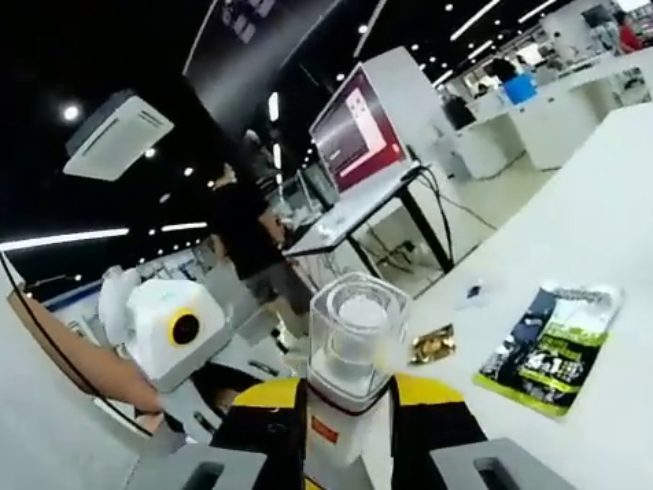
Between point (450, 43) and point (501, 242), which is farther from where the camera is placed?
point (450, 43)

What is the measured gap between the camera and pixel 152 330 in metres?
0.152

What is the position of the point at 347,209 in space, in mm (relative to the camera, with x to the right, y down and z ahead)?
(45, -76, 612)

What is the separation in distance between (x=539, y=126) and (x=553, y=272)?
8.855 feet

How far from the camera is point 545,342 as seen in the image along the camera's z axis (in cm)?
21.2

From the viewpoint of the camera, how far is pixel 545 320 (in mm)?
236

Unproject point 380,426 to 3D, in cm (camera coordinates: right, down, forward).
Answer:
(5.6, 19.8, 26.8)

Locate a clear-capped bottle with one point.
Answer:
(351,339)

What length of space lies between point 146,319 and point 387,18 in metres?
4.737

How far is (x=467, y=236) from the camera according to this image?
2061mm

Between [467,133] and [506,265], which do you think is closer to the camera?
[506,265]

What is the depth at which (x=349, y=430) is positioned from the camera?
0.103 meters

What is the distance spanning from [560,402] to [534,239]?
30.5 cm

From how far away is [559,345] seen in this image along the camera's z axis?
19.7 cm

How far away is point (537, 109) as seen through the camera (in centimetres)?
192.8

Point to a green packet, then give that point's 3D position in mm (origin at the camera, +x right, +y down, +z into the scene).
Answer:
[550, 346], at (212, 97, 203)

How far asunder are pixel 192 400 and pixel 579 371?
30.6 cm

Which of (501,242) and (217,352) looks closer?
(217,352)

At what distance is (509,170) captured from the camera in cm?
306.8
